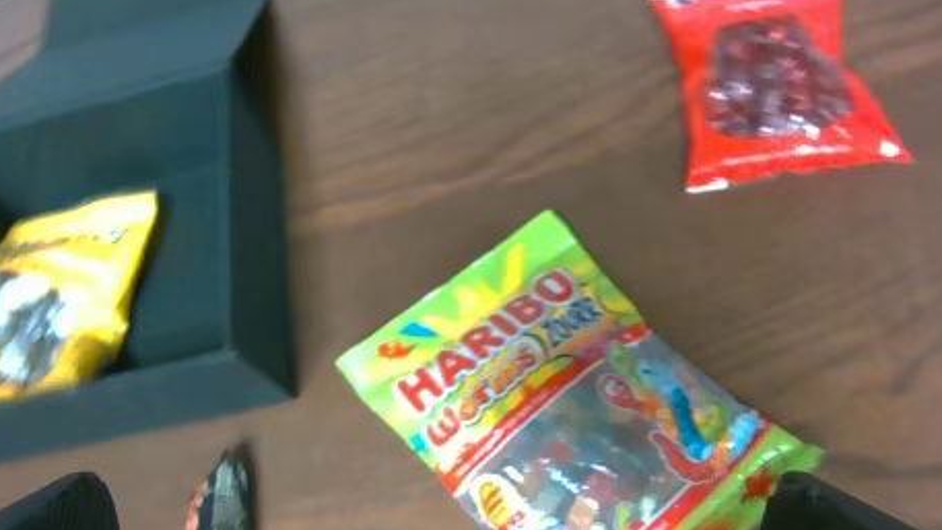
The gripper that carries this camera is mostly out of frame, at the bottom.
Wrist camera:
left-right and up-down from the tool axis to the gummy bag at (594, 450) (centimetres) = right: 7.1 and down: 12.2
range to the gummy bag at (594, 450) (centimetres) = 30.0
